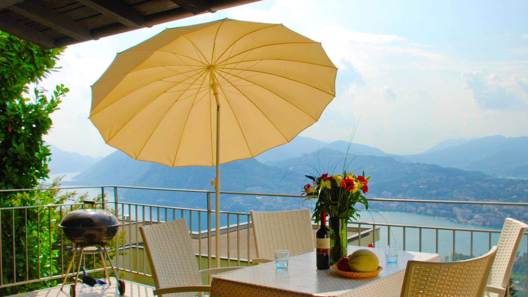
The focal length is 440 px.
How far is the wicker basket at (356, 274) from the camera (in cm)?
236.7
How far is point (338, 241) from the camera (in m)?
2.652
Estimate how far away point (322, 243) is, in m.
2.561
